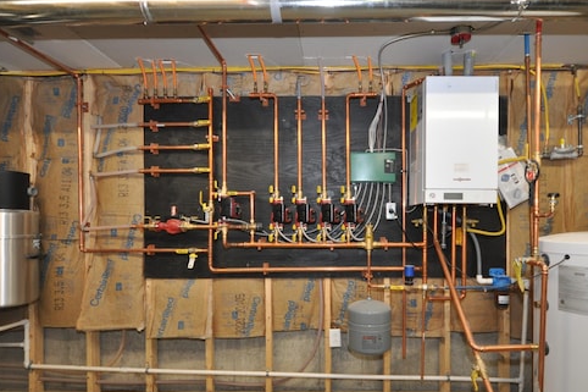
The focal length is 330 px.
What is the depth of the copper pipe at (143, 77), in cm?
241.5
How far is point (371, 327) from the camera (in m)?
2.082
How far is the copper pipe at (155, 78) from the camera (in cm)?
244.3
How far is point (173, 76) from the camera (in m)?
2.391
